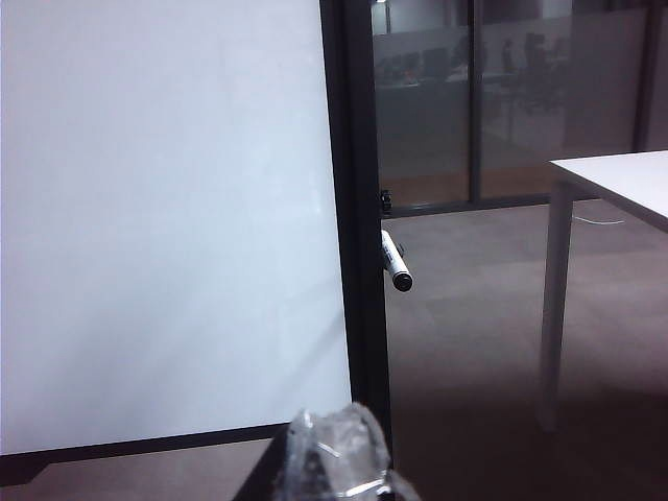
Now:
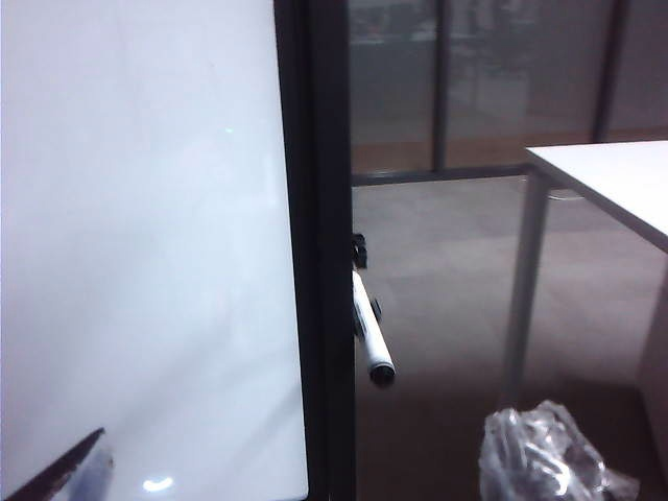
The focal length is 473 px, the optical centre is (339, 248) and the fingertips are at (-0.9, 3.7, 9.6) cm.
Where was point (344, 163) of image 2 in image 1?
[372, 135]
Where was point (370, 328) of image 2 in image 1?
[395, 258]
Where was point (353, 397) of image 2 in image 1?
[384, 311]
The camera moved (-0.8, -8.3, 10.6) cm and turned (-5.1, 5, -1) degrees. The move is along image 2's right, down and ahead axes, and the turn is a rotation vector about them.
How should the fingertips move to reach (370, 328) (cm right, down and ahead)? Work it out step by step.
In image 1: (395, 258)
Lens distortion: small
With the camera's turn undone = (395, 258) rotated by (5.1, -5, 1) degrees = (354, 217)
Disparity in y = 217 - 328 = -111 px
Pixels from centre = 217 - 248 = -31 px
Depth = (focal length · move down - pixels from centre · move ahead) / disparity = (473 · (-8.3) - (-31) · 10.6) / (-111) = (-3925.9 - (-328.6)) / (-111) = -3597.3 / (-111) = 32.4 cm
Right of the camera = (x - centre x) · depth / focal length = (370 - 339) · 32.4 / 473 = 2.1 cm
Down from the camera = (y - centre y) · depth / focal length = (328 - 248) · 32.4 / 473 = 5.5 cm
Offset = (right, down, depth) - fingertips = (2.1, 5.5, 32.4) - (-0.9, 3.7, 9.6) = (3.0, 1.8, 22.8) cm
Is that point where the fingertips would close? no
